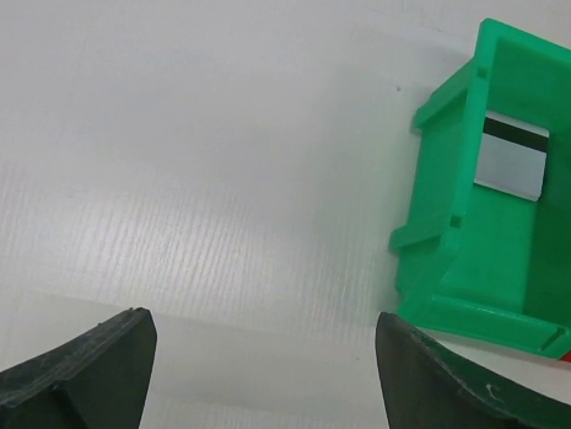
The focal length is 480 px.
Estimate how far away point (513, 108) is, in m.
0.33
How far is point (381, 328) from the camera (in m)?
0.14
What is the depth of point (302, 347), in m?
0.31
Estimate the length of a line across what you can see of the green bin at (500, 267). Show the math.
Actual span: about 18.2 cm
Opposite edges: (495, 342), (554, 44)
Apparent span = sqrt((554 - 495)^2 + (342 - 44)^2) = 304 px
